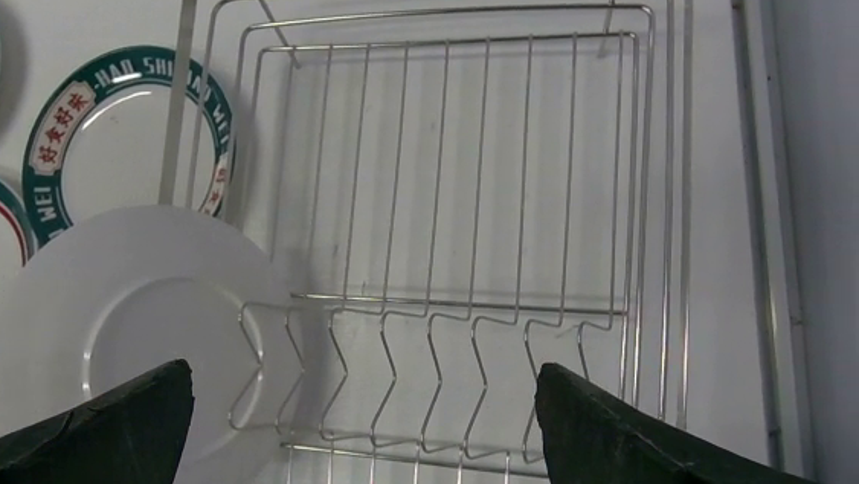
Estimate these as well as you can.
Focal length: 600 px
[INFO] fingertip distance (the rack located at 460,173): 31.3 cm
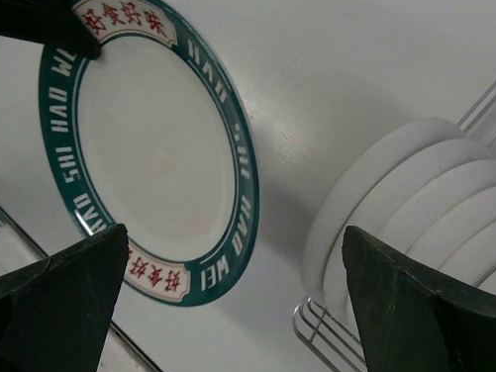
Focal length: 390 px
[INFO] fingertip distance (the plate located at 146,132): 13.3 cm
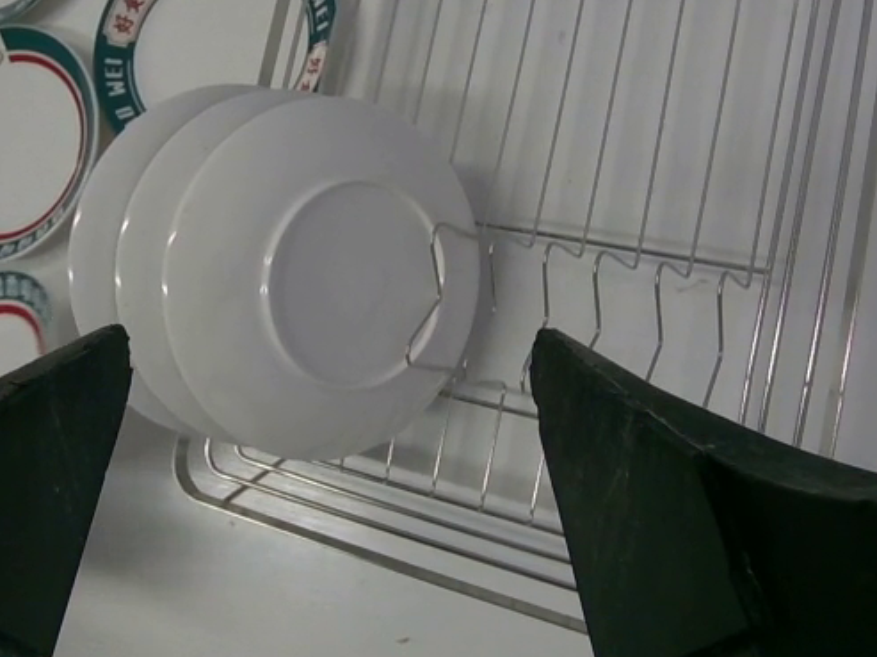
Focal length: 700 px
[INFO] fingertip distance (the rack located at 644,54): 37.3 cm
